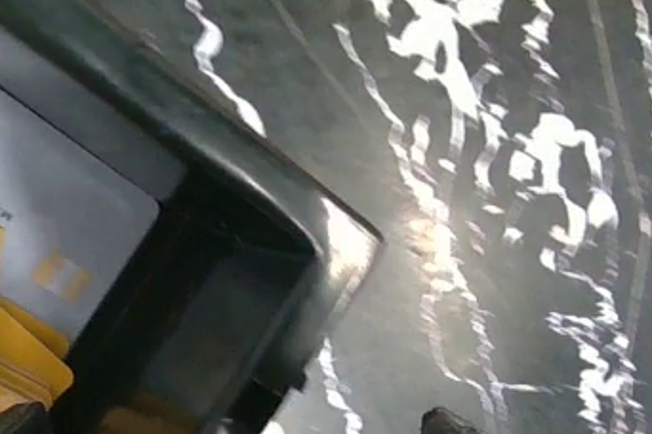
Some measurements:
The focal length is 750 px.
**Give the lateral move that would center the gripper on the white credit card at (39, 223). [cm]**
Left by 4.3 centimetres.

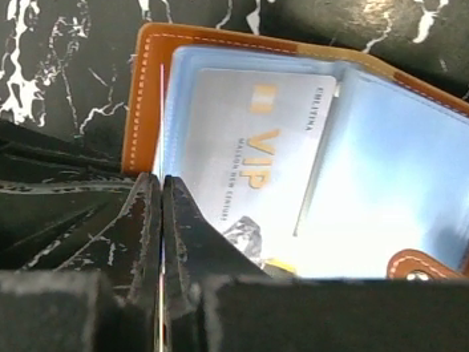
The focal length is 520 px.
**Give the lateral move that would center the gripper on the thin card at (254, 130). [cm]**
Right by 3.3 centimetres.

